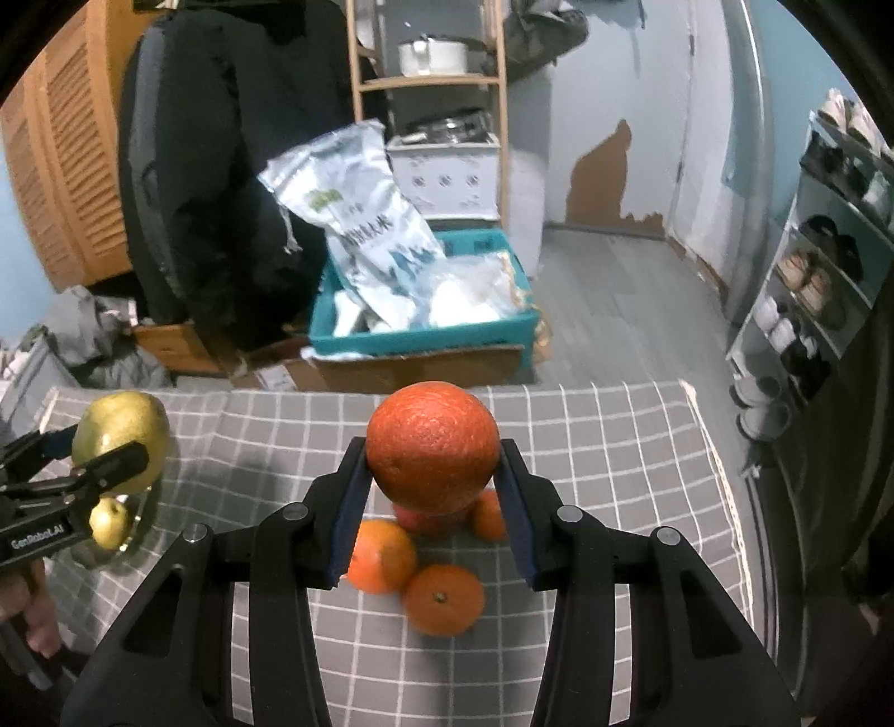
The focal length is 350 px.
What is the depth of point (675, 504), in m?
0.259
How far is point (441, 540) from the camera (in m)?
0.286
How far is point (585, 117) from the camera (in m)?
1.079
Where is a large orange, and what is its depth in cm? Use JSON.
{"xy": [433, 440], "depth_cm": 9.5}
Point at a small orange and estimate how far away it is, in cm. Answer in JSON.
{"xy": [445, 596], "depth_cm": 21.0}
